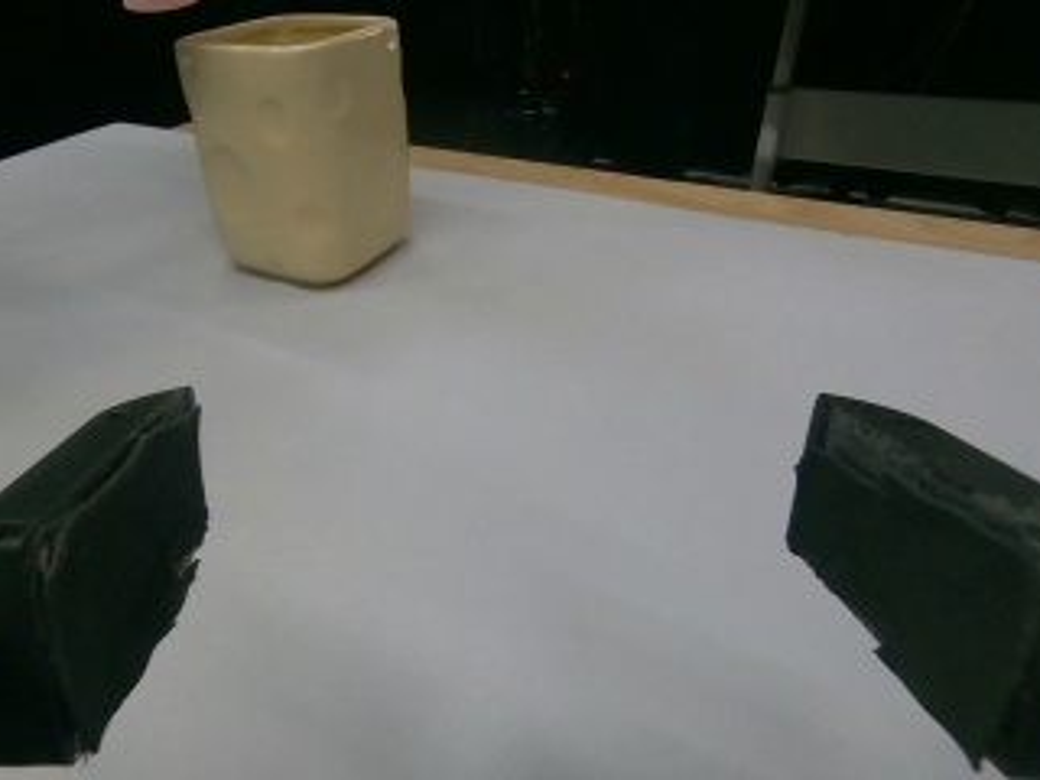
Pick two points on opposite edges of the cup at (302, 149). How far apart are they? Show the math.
Real span ≈ 10.0 cm
Edges: (201, 158), (408, 141)
Span in pixels = √((408 − 201)² + (158 − 141)²) = 208 px
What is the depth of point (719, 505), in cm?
21.7
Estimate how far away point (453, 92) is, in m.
1.575
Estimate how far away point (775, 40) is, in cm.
145.2
